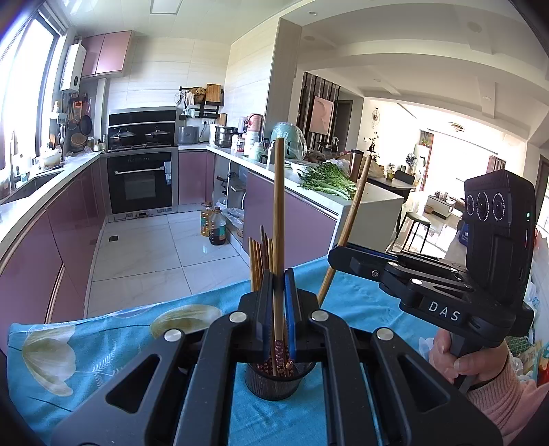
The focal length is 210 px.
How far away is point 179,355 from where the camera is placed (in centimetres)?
5.4

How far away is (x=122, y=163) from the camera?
5.422 feet

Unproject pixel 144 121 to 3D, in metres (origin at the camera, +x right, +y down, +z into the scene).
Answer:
(-1.513, -1.146, 1.869)

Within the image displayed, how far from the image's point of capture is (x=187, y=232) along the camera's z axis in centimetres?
192.6

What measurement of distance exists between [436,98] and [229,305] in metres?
4.542

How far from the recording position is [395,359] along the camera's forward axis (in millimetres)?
50

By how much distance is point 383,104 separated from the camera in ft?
13.088

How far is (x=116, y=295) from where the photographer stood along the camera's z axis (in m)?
1.045

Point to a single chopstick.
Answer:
(278, 223)

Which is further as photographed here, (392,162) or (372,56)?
(392,162)

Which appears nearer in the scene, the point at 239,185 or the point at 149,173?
the point at 239,185

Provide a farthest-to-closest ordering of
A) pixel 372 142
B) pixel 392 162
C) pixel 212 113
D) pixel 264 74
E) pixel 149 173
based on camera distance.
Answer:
1. pixel 392 162
2. pixel 372 142
3. pixel 212 113
4. pixel 149 173
5. pixel 264 74

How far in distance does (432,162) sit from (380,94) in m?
2.421

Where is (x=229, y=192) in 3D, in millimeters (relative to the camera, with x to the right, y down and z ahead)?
(-404, -250, 1771)

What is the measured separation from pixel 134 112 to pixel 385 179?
299.4cm

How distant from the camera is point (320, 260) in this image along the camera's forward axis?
529mm

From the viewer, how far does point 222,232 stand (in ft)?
5.949

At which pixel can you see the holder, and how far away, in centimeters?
(278, 381), 17.1 centimeters

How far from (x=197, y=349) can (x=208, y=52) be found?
3.085 m
